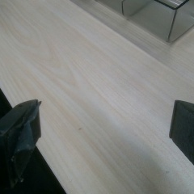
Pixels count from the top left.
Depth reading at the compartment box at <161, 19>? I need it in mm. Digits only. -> 157
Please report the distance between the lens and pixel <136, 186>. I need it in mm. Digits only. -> 127
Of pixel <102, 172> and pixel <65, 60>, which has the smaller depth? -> pixel <102, 172>
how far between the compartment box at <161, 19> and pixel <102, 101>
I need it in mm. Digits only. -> 89
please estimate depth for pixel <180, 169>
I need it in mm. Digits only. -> 128
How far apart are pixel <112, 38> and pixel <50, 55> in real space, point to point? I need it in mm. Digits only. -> 73
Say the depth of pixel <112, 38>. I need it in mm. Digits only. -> 196
